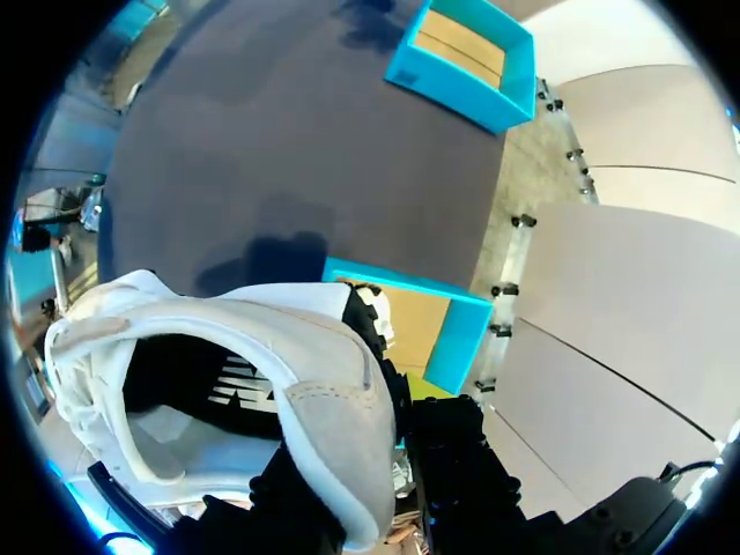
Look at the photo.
How far does the camera sit from the surface at (456, 380) in meters? Tell me briefly. Maybe 0.472 m.
How far into the scene is the surface at (222, 195), counting from the camera in meters? Answer in a sentence. I'd say 0.368 m.
What is the distance between the camera and the surface at (238, 182) in meters? Tell me briefly. Somewhere near 0.371 m.
how far is the surface at (475, 172) from the surface at (456, 380) in real life
Answer in meters. Answer in a sentence. The distance is about 0.470 m.
Estimate how far from the lens the surface at (576, 369) is. Answer in meters. Answer in a sentence. It's about 0.980 m away.
